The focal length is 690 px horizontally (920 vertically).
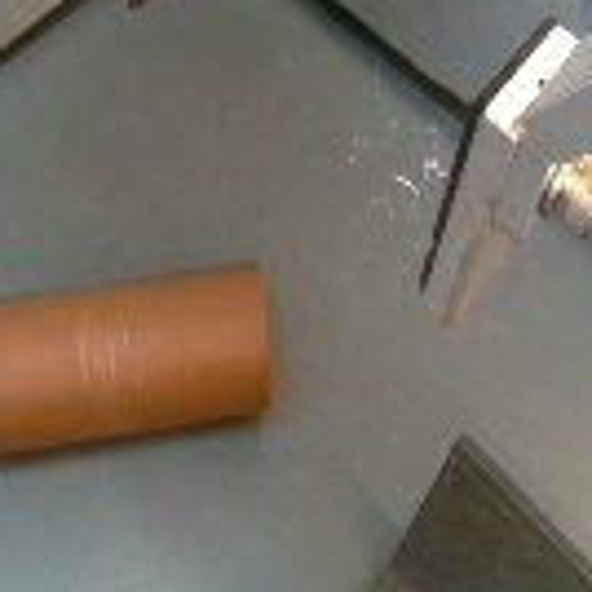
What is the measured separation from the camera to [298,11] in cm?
35.2

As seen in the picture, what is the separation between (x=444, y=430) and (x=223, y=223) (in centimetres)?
10.9

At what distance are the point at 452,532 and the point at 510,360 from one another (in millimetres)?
74

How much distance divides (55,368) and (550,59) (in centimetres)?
16.2

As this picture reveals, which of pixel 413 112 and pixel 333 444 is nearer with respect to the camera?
pixel 333 444

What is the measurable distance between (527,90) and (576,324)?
185 millimetres

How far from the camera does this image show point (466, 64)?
1.038 feet

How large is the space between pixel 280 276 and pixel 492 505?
0.357 ft

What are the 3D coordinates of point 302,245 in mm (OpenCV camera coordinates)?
(2, -16, 289)

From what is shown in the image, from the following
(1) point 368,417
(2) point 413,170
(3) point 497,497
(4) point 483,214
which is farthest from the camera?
(2) point 413,170

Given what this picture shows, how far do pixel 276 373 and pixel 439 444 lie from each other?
62mm

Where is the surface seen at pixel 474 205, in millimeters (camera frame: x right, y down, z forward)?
(31, -12, 123)

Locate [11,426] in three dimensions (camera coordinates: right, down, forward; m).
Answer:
(-0.092, 0.031, 0.218)

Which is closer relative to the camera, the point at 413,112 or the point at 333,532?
the point at 333,532

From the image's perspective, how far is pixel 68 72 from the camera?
324mm

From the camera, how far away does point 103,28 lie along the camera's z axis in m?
0.338

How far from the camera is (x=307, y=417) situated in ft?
0.841

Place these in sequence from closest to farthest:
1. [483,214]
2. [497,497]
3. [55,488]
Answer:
[483,214] → [497,497] → [55,488]

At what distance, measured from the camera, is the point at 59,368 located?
0.710ft

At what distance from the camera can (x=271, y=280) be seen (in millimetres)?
281

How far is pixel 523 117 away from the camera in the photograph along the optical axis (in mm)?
110

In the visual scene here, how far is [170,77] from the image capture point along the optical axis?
1.070ft

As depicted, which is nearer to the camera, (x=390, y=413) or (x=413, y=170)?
(x=390, y=413)
